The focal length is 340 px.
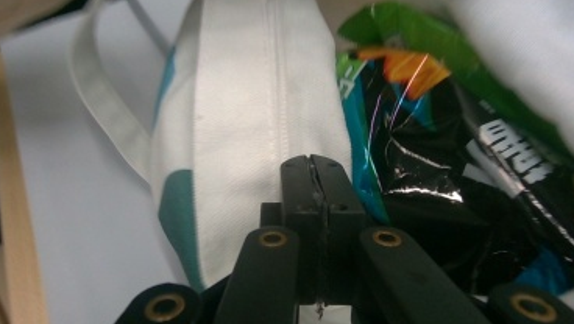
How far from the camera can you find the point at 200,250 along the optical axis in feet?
0.34

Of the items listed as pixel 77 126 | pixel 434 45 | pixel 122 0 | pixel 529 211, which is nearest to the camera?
pixel 529 211

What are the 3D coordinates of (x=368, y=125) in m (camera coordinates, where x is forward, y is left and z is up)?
(0.119, -0.028, 0.013)

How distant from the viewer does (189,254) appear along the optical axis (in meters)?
0.11

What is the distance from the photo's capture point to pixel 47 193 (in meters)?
0.24

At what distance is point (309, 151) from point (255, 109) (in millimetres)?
24

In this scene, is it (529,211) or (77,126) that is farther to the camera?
(77,126)

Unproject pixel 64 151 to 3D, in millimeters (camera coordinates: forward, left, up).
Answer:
(258, 173, 8)

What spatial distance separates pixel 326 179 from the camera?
92 mm

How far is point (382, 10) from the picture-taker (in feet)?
0.58

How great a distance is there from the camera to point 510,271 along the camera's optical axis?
10.3 cm

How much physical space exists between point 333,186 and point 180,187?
0.175 ft

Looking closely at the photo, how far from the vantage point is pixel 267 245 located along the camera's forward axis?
7.0 cm

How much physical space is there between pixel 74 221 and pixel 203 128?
176 mm

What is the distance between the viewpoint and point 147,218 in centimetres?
22.6

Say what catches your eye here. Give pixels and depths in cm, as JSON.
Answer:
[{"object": "glossy snack packet", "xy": [449, 158], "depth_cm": 11.7}]

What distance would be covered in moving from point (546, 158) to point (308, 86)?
0.08 metres

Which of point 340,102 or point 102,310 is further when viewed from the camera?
point 102,310
